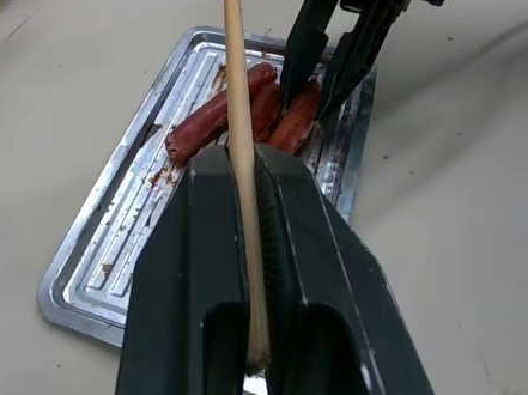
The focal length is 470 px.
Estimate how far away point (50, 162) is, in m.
0.284
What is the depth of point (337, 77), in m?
0.259
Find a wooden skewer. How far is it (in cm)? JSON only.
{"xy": [238, 105], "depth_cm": 9.5}
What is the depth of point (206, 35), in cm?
34.5
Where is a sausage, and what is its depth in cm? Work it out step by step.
Position in the image: (295, 126)
Endpoints: (288, 109), (313, 124)
Apparent size = √((313 − 288)² + (124 − 109)²) = 29 px
Actual size ≈ 1.6 cm
Distance from the camera = focal length × actual size ÷ apparent size = 470 × 1.6 ÷ 29 = 25.9 cm
